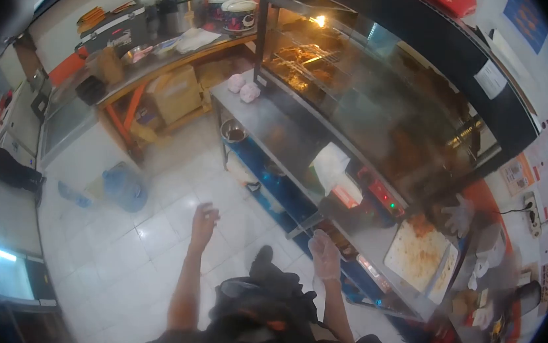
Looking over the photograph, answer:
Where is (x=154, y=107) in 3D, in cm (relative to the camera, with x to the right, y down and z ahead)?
(-89.4, -47.7, 128.1)

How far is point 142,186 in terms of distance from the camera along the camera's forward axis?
1.333 meters

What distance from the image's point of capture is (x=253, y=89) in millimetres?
842

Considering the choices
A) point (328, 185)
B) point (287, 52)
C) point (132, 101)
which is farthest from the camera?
point (132, 101)

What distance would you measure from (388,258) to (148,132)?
1.695 m

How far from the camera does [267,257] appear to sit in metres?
1.294

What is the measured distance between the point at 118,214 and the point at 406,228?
1.778 meters

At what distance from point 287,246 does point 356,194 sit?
873 millimetres

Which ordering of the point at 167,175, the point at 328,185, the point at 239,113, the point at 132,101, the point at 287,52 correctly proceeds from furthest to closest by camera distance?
1. the point at 167,175
2. the point at 132,101
3. the point at 239,113
4. the point at 287,52
5. the point at 328,185

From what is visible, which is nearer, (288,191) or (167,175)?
(288,191)

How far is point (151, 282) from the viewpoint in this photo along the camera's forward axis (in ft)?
4.022

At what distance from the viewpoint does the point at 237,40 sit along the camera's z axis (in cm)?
119.2

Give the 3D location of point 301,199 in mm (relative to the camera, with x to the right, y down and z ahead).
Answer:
(150, 154, 1109)

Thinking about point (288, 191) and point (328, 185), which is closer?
point (328, 185)

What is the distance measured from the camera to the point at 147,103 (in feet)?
4.000

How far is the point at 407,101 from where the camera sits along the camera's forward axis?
0.611 meters

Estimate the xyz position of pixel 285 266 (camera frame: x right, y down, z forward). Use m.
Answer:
(0.086, 0.708, 1.397)

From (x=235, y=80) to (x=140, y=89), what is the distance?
754mm

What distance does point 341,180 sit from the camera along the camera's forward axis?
0.711m

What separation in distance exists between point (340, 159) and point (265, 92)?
464 mm

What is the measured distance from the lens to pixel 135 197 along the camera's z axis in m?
1.253

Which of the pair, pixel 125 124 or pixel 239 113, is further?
pixel 125 124

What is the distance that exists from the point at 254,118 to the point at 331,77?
404 millimetres
